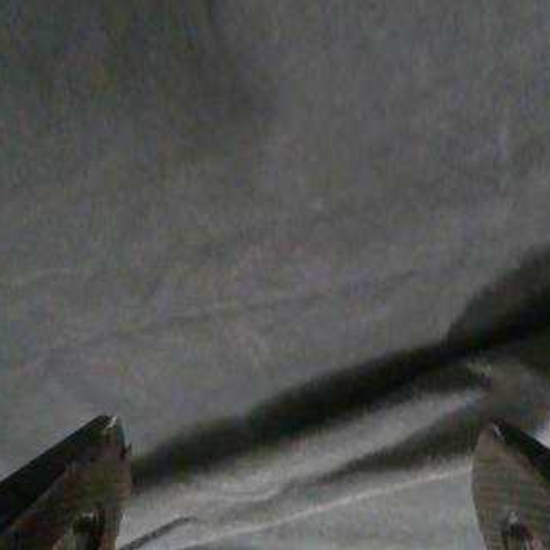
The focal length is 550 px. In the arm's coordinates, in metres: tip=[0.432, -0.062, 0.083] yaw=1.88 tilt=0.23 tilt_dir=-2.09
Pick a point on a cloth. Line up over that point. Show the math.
Cloth: at (311, 205)
Going straight down, the gripper lands at: (344, 281)
Offset right in the picture ≈ -0.012 m
Offset up in the picture ≈ 0.026 m
Picture right, in the arm's axes = (cos(yaw), sin(yaw)) = (cos(1.88), sin(1.88)) = (-0.304, 0.953)
Picture up, in the arm's axes = (-sin(yaw), cos(yaw)) = (-0.953, -0.304)
Move = offset right × picture right + offset up × picture up = -0.012 × (-0.304, 0.953) + 0.026 × (-0.953, -0.304) = (-0.021, -0.019) m
New position = tip + move = (0.432, -0.062) + (-0.021, -0.019) = (0.411, -0.081) m
Distance to move = √((-0.021)² + (-0.019)²) = 0.028 m
Lined up before the move (within 0.02 m)? 0.028 ≥ 0.02, so no
